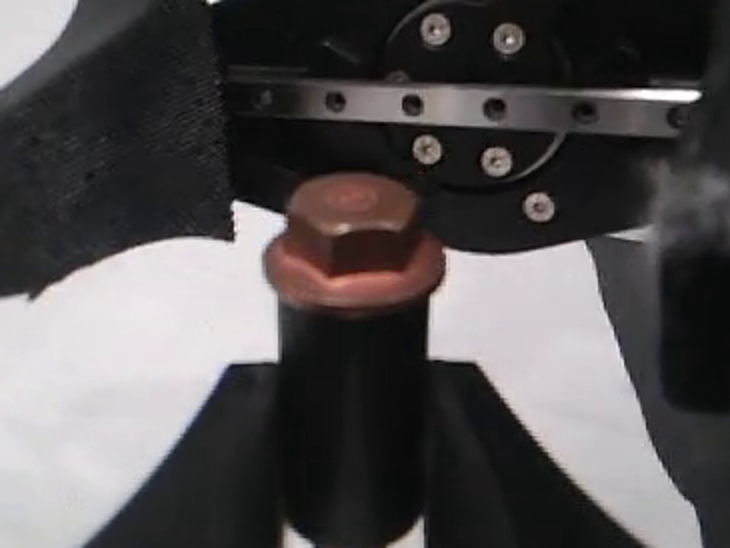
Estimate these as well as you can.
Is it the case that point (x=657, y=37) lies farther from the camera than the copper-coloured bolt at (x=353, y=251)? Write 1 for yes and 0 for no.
1
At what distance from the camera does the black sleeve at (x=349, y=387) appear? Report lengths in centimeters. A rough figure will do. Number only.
11
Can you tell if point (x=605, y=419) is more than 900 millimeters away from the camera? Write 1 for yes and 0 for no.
0
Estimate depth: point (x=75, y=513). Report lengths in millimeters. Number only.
362
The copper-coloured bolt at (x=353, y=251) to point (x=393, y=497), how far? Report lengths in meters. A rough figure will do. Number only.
0.03
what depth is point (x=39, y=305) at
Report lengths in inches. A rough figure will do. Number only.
20
